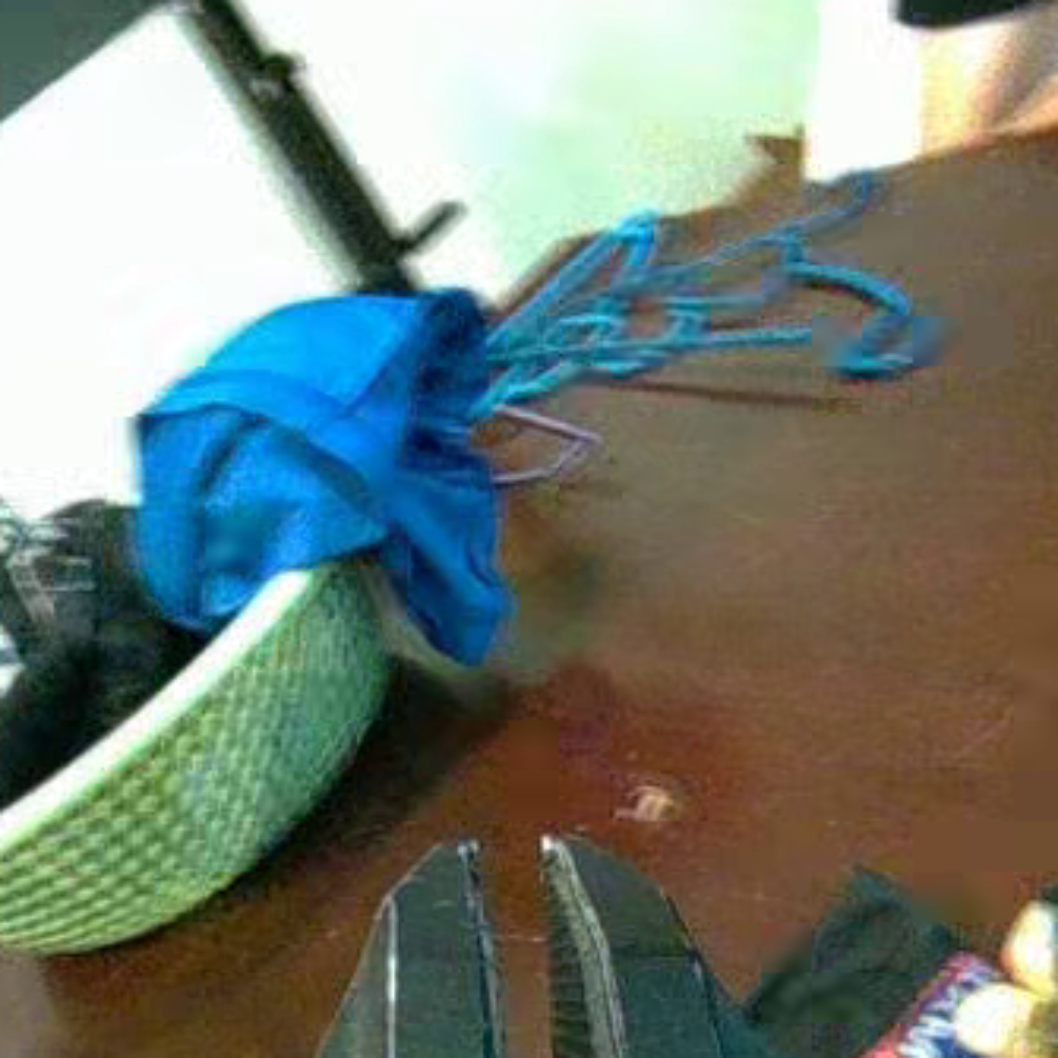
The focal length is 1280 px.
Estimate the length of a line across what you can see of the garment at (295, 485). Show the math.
Physical span ~ 13.2 cm
Edges: (143, 495), (490, 474)
Span in the image = sqrt((490 - 143)**2 + (495 - 474)**2) = 348 px
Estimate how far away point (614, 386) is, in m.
0.632
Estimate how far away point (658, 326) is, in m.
0.654
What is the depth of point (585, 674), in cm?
45.6
